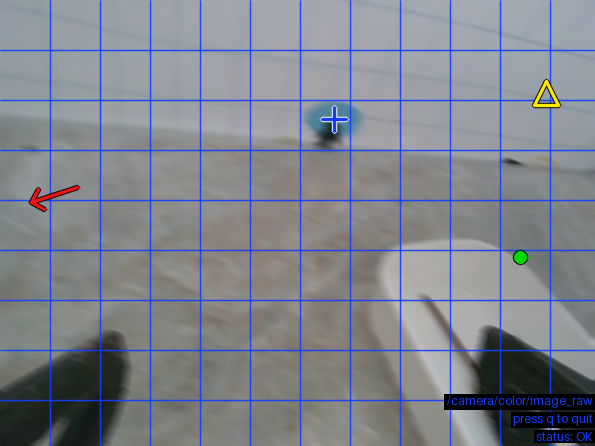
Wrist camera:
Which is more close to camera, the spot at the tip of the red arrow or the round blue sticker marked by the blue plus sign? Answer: the spot at the tip of the red arrow
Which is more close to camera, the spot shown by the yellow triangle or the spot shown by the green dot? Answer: the spot shown by the green dot
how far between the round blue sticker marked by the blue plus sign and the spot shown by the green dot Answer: 325 millimetres
